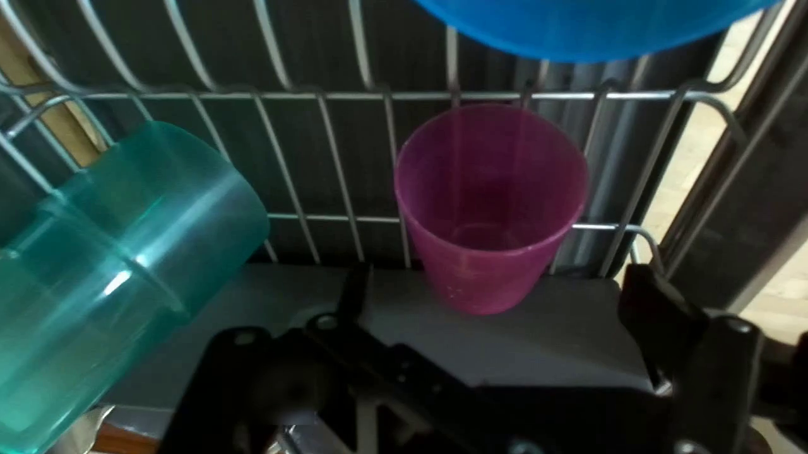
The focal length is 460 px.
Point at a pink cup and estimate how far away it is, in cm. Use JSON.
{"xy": [492, 211], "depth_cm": 25.0}
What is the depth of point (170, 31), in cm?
20.8
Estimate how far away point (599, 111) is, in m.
0.212
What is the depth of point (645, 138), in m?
0.221
